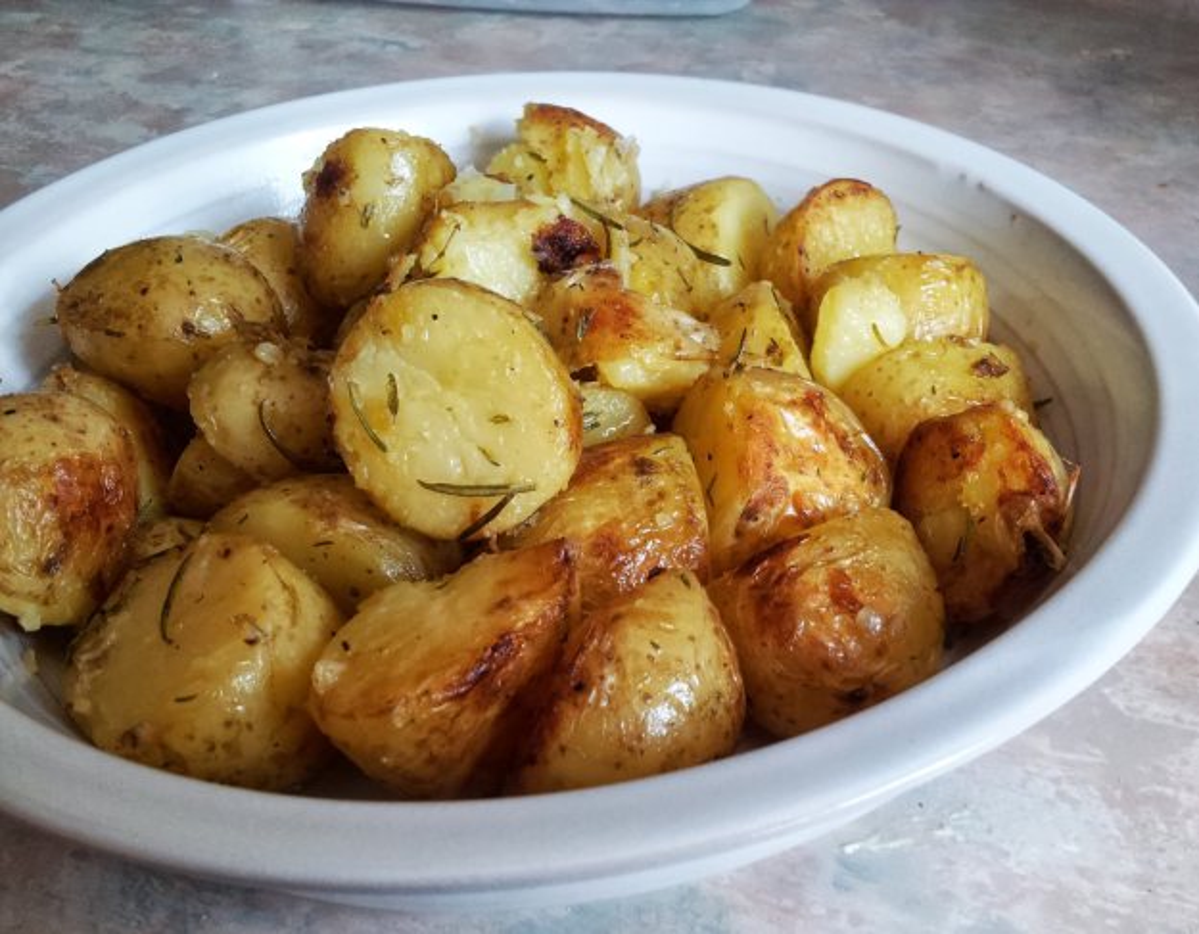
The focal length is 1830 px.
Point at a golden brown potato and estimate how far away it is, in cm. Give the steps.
Position in the image: (206, 666)
Endpoints: (66, 699), (334, 631)
Size in the image = √((334 − 66)² + (699 − 631)²) = 276 px
True size ≈ 4.8 cm
Depth = focal length × true size / size in the image = 1830 × 4.8 / 276 = 31.8 cm
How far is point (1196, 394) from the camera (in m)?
0.36
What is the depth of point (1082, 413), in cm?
38.9
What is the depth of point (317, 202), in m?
0.41
